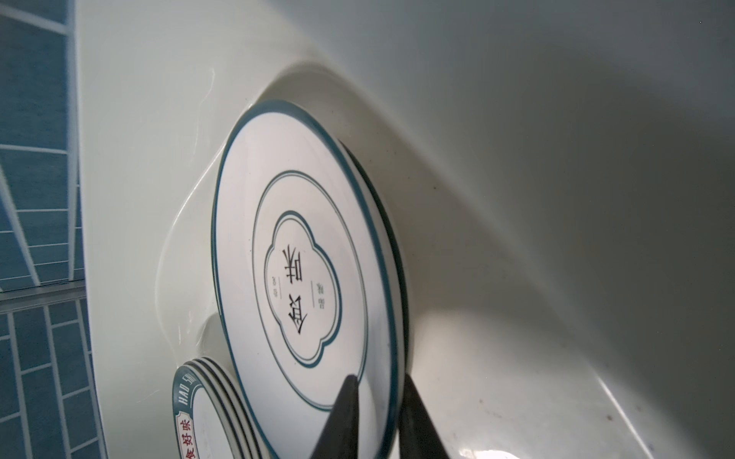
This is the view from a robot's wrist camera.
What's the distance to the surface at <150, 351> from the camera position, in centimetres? approx. 28.2 cm
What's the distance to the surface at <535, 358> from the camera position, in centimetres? approx. 9.1 cm
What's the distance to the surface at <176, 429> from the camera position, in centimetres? approx. 28.8 cm
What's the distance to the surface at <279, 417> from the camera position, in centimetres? approx. 17.1 cm
